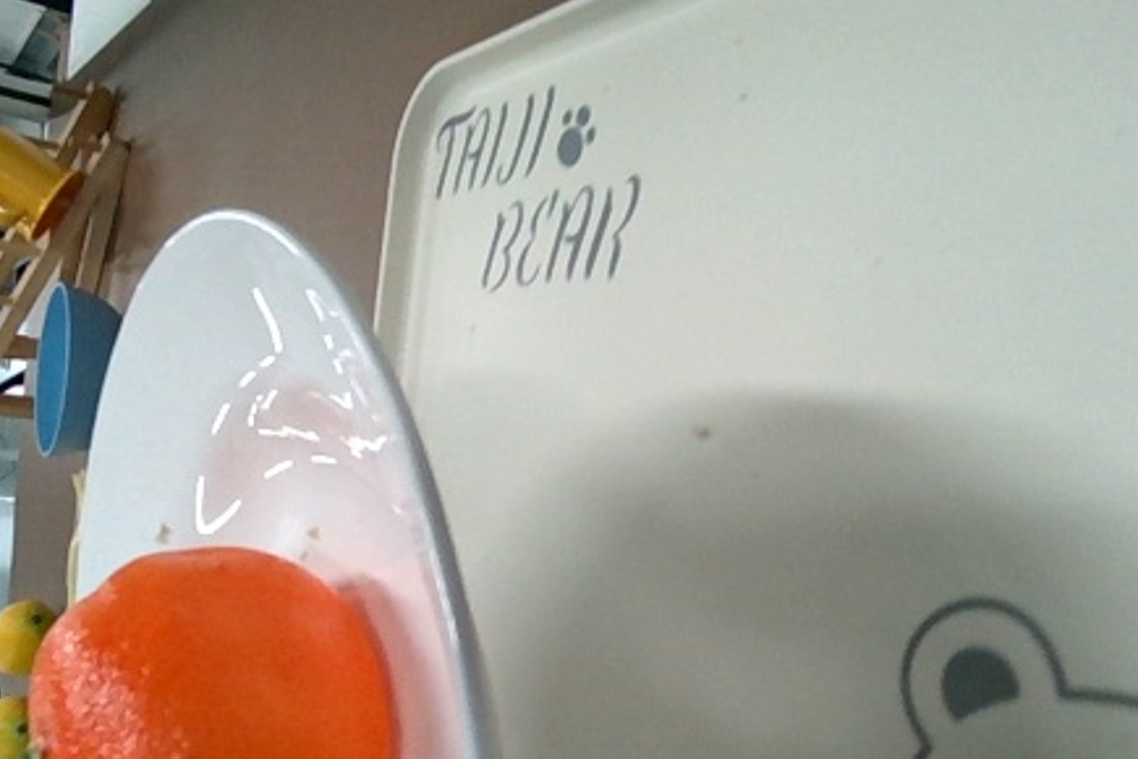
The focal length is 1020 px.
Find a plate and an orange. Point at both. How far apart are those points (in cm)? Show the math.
Plate: at (255, 427), depth ~ 23.6 cm
Orange: at (213, 728), depth ~ 18.9 cm
Gap in the image plane ~ 5.9 cm
Depth gap = 23.6 - 18.9 = 4.7 cm
Distance = sqrt(gap in the image plane**2 + depth gap**2) = sqrt(5.9**2 + 4.7**2) = 7.5 cm
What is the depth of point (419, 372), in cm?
38.4
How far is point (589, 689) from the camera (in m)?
0.288
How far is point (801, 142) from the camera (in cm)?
23.9
